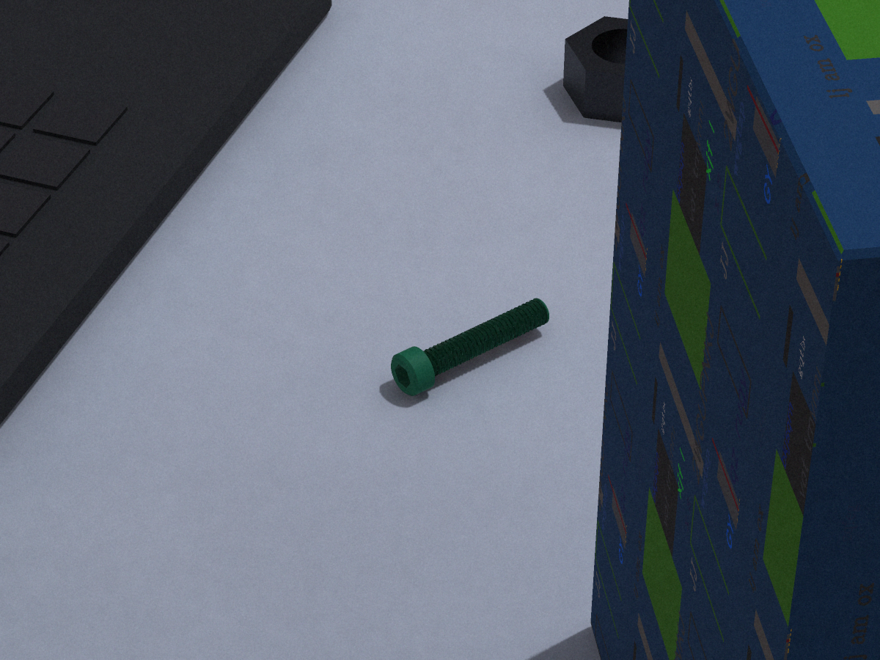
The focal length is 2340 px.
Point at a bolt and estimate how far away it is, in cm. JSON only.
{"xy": [464, 347], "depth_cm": 48.2}
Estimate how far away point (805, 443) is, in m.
0.272
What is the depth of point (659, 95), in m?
0.333
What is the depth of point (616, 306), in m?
0.377
